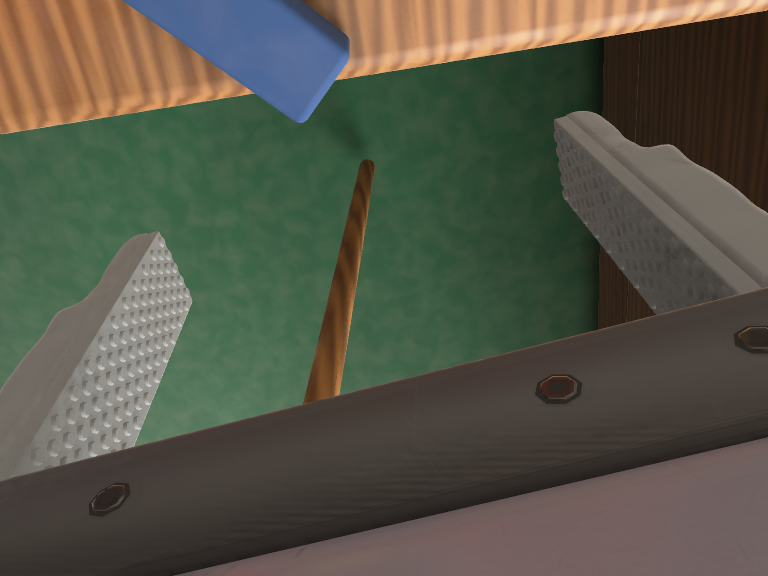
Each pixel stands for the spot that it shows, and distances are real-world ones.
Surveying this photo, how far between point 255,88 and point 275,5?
0.160ft

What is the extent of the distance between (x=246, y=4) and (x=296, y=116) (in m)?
0.068

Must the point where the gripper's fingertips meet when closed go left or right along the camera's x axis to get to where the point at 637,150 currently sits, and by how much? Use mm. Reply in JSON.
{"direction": "right", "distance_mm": 60}

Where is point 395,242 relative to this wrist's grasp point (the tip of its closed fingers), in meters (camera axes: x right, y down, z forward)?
(0.030, -0.075, 1.199)

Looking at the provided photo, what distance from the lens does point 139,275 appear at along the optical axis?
0.164m

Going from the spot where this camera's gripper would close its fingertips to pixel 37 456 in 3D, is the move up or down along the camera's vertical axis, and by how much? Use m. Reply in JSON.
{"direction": "down", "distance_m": 0.048}

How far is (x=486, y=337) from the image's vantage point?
4.974 feet

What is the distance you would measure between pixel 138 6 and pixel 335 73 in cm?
11.6

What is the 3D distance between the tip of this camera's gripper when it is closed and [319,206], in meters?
1.167

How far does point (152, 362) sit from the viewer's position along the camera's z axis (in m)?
0.157

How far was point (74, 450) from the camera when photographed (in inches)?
4.71

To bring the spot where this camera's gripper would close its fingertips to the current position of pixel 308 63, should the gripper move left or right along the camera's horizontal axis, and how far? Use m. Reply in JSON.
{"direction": "left", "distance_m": 0.039}

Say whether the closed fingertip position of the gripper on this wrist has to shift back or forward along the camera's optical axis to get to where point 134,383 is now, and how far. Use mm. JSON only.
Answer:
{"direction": "back", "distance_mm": 37}

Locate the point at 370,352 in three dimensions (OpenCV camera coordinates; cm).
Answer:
(-3.1, 14.9, 152.5)

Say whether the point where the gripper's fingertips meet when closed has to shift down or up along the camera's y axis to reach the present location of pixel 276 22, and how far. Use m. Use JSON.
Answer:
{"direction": "up", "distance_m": 0.132}

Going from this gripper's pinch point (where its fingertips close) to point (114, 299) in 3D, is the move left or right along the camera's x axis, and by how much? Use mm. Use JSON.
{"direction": "left", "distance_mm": 55}

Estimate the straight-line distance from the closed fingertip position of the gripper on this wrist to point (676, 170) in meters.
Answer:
0.085

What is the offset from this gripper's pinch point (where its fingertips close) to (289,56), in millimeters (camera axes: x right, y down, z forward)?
(-50, -116, 203)

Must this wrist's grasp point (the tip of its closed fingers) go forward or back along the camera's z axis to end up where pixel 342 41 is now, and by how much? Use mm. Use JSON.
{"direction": "forward", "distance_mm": 216}

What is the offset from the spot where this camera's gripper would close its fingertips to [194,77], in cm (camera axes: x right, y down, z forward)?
(-12.2, -12.1, 26.0)
